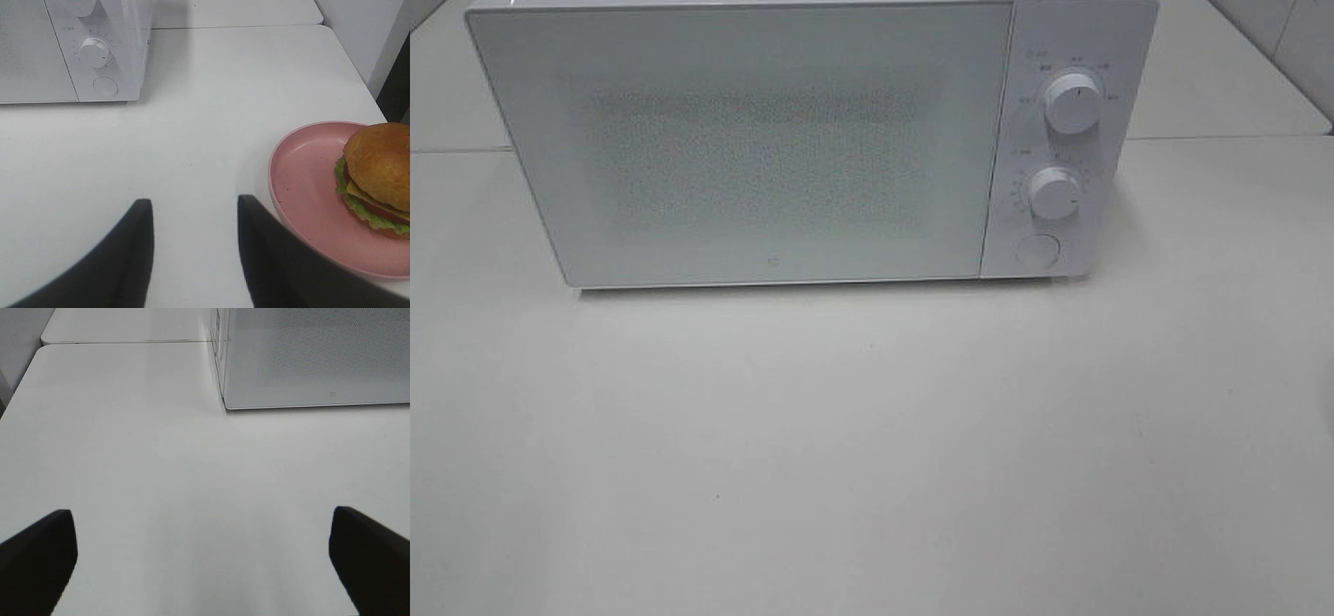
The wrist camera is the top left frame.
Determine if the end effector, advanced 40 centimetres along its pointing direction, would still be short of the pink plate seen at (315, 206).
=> No.
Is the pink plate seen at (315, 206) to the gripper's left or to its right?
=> Right.
